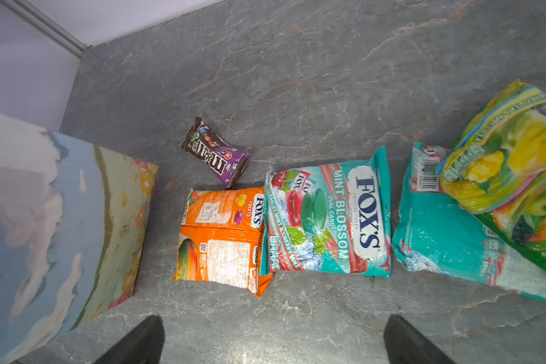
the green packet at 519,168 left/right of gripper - right
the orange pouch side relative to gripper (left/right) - left
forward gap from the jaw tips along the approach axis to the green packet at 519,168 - 0.12 m
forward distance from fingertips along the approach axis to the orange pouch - 0.17 m
